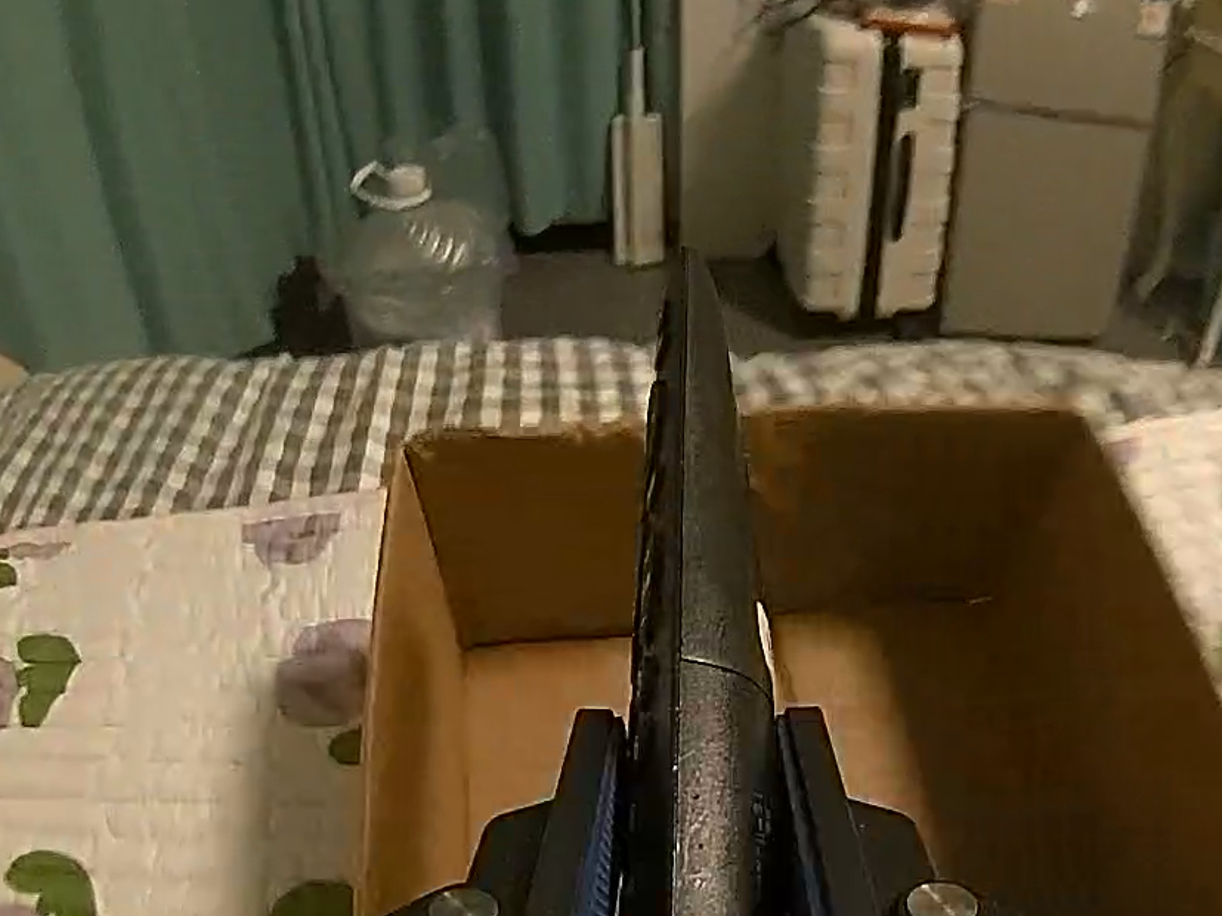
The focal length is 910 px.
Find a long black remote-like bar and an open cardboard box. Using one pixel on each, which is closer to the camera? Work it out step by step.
Long black remote-like bar: at (695, 678), depth ~ 10.7 cm
Open cardboard box: at (1039, 678), depth ~ 31.5 cm
Comparison: 10.7 < 31.5
Closer to the camera: long black remote-like bar
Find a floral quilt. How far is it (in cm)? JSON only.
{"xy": [108, 723], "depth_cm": 28.8}
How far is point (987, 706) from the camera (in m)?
0.326
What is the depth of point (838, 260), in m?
1.687
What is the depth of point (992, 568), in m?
0.332
